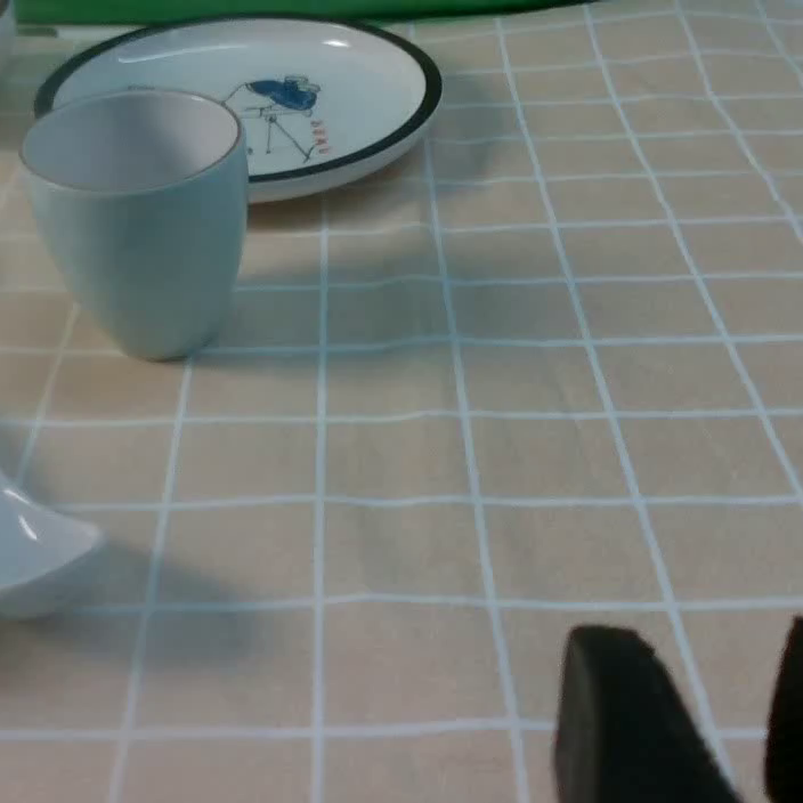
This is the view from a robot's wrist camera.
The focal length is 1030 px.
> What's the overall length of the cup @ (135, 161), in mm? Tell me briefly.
I'd say 94 mm.
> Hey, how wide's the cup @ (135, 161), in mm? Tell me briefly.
Probably around 66 mm.
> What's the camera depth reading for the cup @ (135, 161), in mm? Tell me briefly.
The depth is 373 mm.
